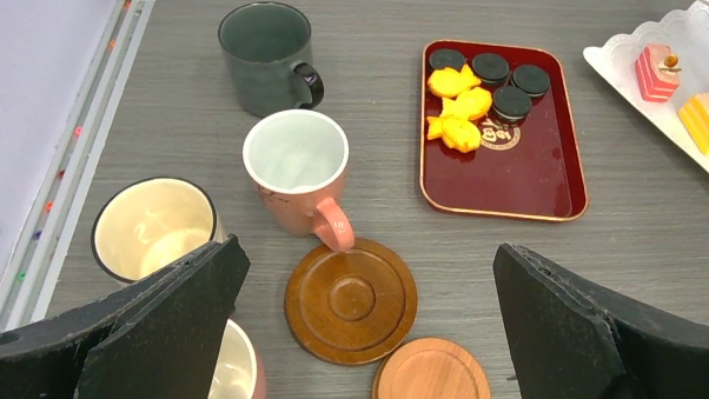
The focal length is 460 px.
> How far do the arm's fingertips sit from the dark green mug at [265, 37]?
0.408 meters
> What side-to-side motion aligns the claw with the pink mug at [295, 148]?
left by 0.068 meters
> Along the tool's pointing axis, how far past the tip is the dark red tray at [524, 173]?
0.247 meters
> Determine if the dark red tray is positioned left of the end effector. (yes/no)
no
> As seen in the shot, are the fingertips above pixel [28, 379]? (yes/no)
yes
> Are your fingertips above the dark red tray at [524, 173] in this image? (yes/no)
no
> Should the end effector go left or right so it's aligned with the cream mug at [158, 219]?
left
